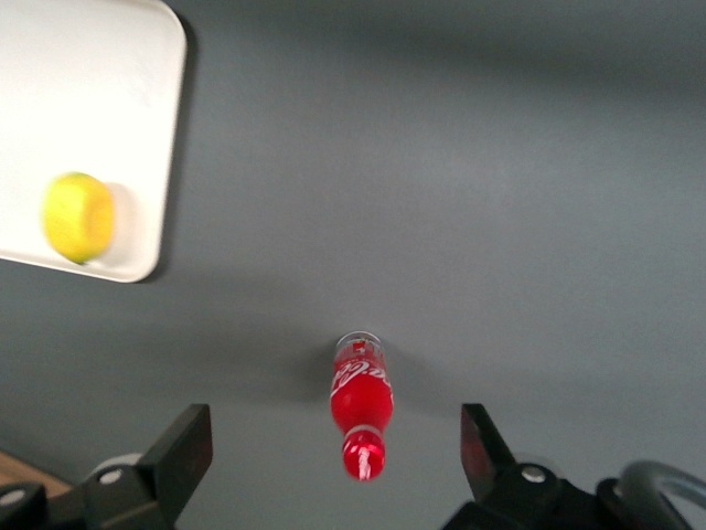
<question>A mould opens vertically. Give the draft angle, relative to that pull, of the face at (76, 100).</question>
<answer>89 degrees</answer>
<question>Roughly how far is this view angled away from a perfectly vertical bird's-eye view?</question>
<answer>9 degrees</answer>
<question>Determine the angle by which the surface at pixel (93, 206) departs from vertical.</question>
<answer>13 degrees</answer>
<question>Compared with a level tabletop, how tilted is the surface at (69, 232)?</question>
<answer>14 degrees</answer>
